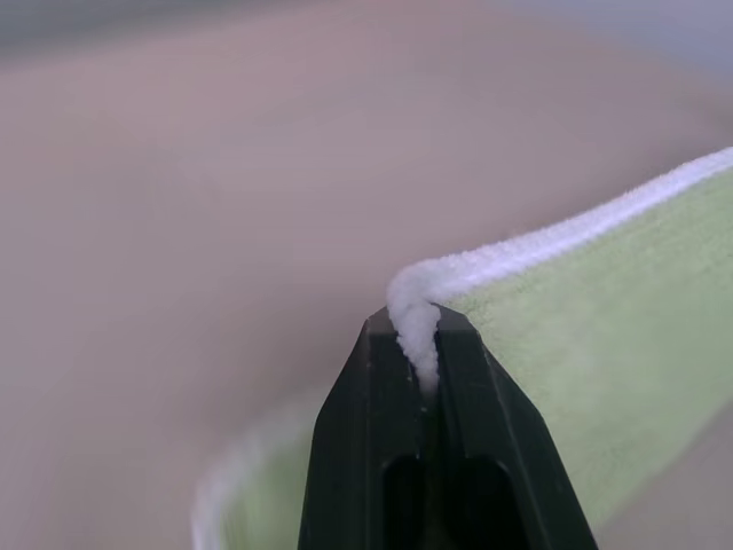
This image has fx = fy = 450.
Prompt: Can you estimate how far the surface at <520, 314> is from the surface at <379, 337>? [metres] Roughly is fine. Just the number.
Response: 0.04

Prompt: Need to know the nearer one: the surface at <481, 358> or the surface at <504, 274>.
Response: surface at <481, 358>

Prompt: Could you work out the distance between the surface at <372, 343> and the surface at <504, 274>? [metres] Roughly is fine. Just the number.
Response: 0.04

Prompt: What distance is there between the surface at <481, 358> and the surface at <519, 409>? [metres] Roughly is fine. Just the number.
Response: 0.01

